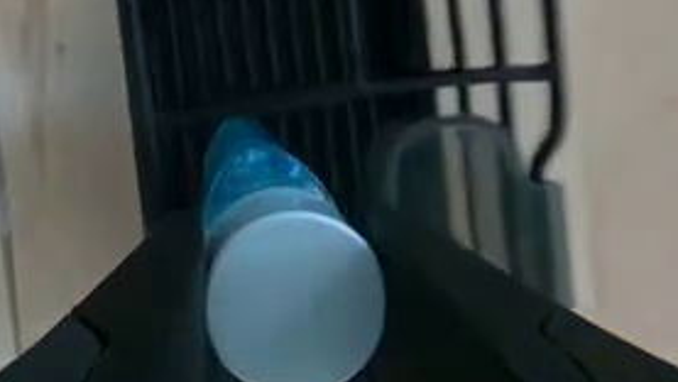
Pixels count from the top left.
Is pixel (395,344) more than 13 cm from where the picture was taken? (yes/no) No.
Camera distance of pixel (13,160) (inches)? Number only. 8.5
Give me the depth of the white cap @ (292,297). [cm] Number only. 9.3
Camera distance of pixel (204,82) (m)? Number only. 0.222
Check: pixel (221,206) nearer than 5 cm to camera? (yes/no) No.
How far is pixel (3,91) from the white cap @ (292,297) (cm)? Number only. 15.5
